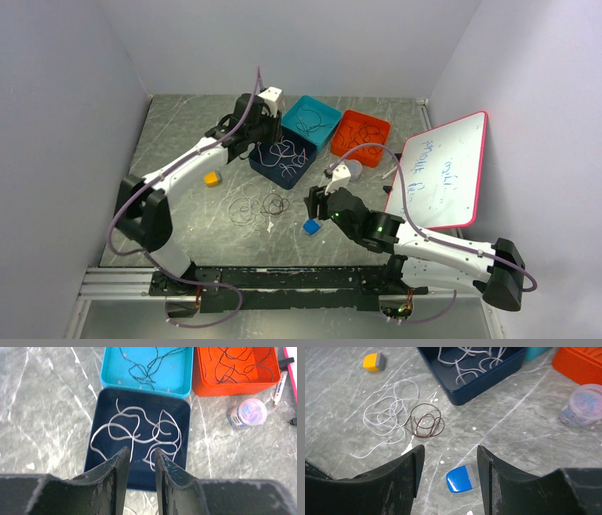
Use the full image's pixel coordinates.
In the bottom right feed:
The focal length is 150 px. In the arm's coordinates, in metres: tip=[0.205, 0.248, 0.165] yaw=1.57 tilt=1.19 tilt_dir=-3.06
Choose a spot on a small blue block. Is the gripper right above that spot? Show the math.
Small blue block: at (461, 478)
Going straight down, the gripper lands at: (468, 463)
Error right in the image ≈ -0.012 m
Error up in the image ≈ -0.027 m
Image right, in the arm's axes = (cos(yaw), sin(yaw)) = (cos(1.57), sin(1.57)) = (0.001, 1.000)
Image up, in the arm's axes = (-sin(yaw), cos(yaw)) = (-1.000, 0.001)
Move = error right * image right + error up * image up = -0.012 * (0.001, 1.000) + (-0.027) * (-1.000, 0.001) = (0.027, -0.012) m
Goal = tip + move = (0.205, 0.248) + (0.027, -0.012) = (0.232, 0.236) m
Length of the move = sqrt(0.027^2 + (-0.012)^2) = 0.030 m
Lined up (within 0.02 m)? 0.030 >= 0.02, so no
